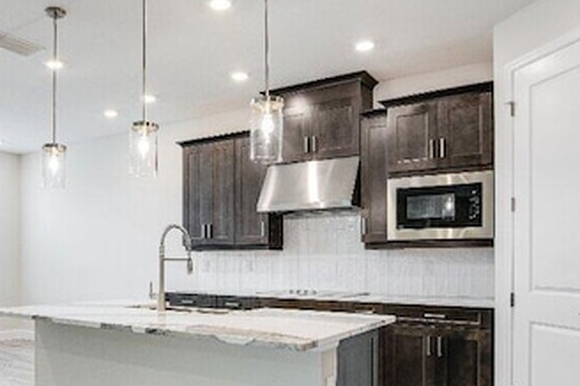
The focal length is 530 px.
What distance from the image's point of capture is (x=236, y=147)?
5495 mm

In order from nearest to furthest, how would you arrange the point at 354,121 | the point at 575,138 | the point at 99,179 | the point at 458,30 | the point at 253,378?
1. the point at 253,378
2. the point at 575,138
3. the point at 458,30
4. the point at 354,121
5. the point at 99,179

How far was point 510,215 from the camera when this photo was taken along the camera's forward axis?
370 cm

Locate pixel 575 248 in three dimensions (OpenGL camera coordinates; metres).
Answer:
(1.58, -0.33, -3.24)

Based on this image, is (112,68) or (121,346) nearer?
(121,346)

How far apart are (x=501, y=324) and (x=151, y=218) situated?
4224 mm

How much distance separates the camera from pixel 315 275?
526 centimetres

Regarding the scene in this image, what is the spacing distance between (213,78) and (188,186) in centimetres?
137

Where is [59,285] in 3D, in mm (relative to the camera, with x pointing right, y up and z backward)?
(-3333, -1329, -7188)

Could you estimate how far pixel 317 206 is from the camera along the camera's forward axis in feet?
15.5

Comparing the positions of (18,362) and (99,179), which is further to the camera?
(99,179)

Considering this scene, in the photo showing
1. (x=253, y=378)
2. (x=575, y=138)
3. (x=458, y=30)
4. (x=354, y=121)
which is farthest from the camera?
(x=354, y=121)

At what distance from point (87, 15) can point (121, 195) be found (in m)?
3.55

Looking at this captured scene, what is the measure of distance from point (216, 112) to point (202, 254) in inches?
63.5

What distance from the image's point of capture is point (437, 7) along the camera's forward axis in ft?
12.2

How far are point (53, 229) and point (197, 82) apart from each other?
3.79 m

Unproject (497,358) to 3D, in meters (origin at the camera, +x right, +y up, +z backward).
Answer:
(1.37, -1.12, -3.69)

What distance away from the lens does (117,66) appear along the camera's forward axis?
4467 mm

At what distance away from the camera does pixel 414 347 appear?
13.4 ft

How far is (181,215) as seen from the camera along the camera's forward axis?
6.15m

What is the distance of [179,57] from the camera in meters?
4.31

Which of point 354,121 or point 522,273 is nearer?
point 522,273

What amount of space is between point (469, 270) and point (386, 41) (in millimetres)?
1935
